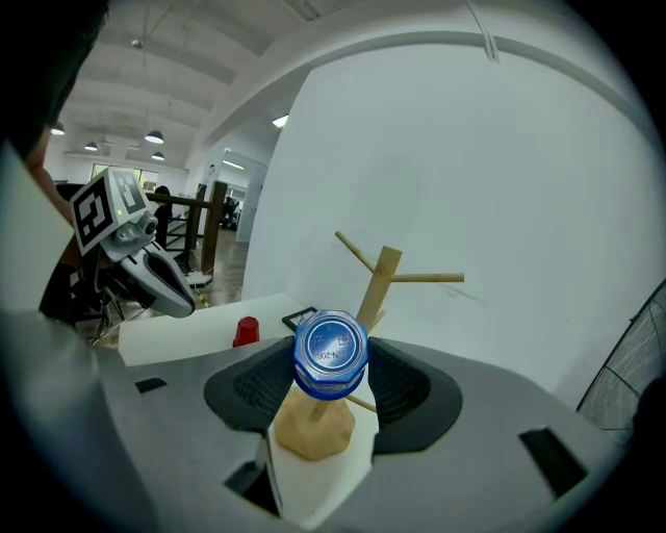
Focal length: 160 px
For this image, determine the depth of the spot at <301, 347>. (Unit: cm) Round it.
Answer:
9 cm
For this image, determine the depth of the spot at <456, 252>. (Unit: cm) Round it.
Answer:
35 cm
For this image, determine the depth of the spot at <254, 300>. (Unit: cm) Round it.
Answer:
57 cm
